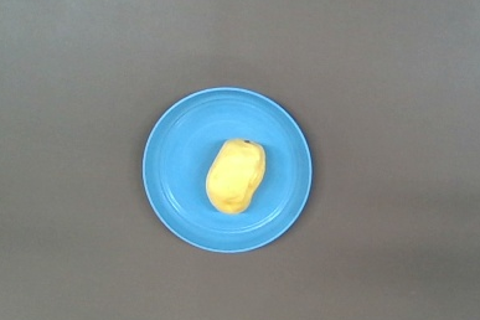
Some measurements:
Between the yellow potato and the light-blue plate at (187, 137), the tinier object in reality is the yellow potato.
To get the yellow potato at (237, 170) to the position of the light-blue plate at (187, 137), move it in camera terms 62 millimeters to the left, 41 millimeters up and 34 millimeters forward.
